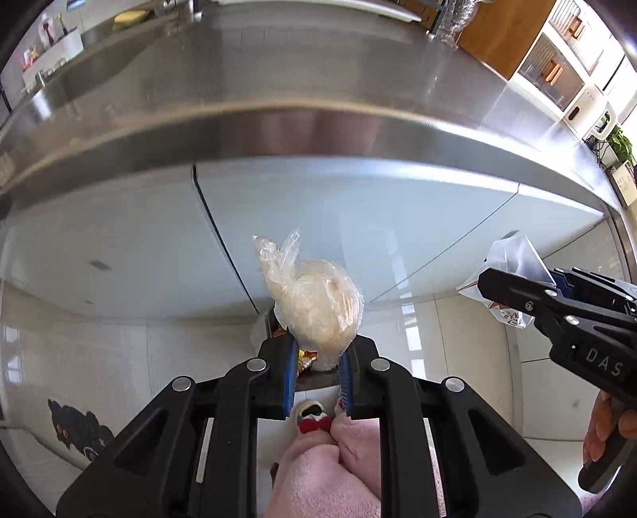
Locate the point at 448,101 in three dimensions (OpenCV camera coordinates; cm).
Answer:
(10.0, -12.0, 14.2)

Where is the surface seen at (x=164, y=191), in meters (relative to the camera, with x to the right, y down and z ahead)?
(-0.130, -0.055, 0.171)

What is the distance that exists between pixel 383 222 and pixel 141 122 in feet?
0.848

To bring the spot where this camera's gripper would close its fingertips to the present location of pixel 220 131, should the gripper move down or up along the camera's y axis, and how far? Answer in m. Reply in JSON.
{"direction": "up", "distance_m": 0.101}

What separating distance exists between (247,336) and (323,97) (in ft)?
2.622

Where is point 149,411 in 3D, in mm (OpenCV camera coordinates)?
(-49, 44, 47)

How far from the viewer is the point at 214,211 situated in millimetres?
215

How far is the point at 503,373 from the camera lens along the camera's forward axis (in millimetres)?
861

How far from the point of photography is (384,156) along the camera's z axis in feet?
0.474

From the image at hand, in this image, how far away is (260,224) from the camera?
0.821 feet

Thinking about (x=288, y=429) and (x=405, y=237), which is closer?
(x=405, y=237)

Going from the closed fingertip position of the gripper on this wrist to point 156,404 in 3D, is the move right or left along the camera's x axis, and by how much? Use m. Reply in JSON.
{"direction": "left", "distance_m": 0.047}

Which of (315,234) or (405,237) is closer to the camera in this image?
(315,234)

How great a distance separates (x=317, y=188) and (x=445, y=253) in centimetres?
34.1

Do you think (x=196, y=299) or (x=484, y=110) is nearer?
(x=484, y=110)

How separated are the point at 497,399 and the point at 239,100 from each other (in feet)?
4.560

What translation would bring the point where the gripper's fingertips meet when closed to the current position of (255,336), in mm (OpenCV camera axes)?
(-172, 181, 499)

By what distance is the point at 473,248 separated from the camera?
43.5 centimetres

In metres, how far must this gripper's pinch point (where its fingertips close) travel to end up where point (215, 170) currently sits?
0.129

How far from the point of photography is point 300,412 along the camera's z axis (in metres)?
0.702

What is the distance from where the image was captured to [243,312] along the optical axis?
27.88 inches

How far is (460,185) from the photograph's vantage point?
22.1cm

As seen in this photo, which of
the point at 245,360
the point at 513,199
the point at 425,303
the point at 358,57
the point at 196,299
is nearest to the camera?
the point at 358,57

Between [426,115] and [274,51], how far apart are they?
0.121 meters

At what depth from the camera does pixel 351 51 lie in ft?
0.500

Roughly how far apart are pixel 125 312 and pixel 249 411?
82.1cm

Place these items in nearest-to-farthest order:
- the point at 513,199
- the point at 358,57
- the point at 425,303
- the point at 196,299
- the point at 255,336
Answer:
the point at 358,57
the point at 513,199
the point at 196,299
the point at 255,336
the point at 425,303
